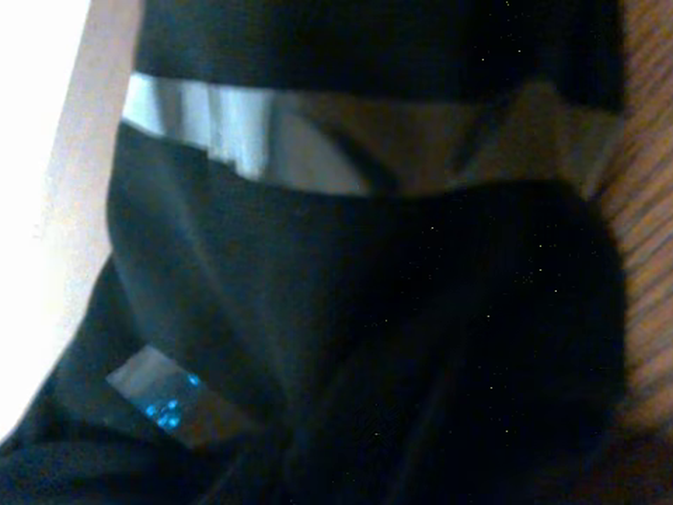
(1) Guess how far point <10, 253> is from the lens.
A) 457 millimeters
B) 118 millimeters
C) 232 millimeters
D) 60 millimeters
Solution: A
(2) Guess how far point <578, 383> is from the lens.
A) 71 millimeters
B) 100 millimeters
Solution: A
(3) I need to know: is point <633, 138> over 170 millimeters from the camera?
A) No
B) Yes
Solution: A
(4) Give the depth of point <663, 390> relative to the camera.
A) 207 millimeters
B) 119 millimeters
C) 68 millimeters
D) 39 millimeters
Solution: C
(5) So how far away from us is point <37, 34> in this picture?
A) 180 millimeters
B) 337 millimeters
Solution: B
